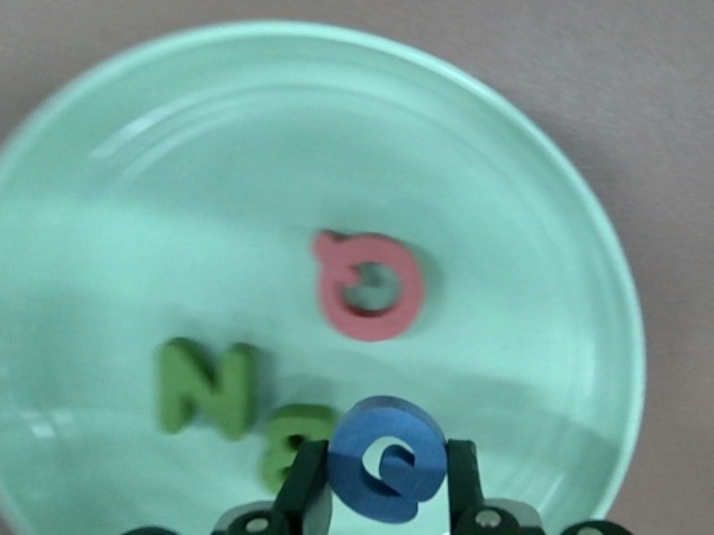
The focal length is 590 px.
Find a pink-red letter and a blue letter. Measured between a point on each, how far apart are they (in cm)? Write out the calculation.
Pink-red letter: at (372, 286), depth ≈ 18.3 cm
Blue letter: at (387, 460), depth ≈ 14.9 cm
Difference across the image ≈ 4.3 cm
Depth difference = 18.3 - 14.9 = 3.4 cm
Total distance = sqrt(difference across the image^2 + depth difference^2) = sqrt(4.3^2 + 3.4^2) = 5.5 cm
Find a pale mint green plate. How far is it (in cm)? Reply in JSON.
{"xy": [514, 193], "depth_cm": 17.1}
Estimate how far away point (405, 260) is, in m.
0.18
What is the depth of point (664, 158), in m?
0.17
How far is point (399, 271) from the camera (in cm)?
17.7
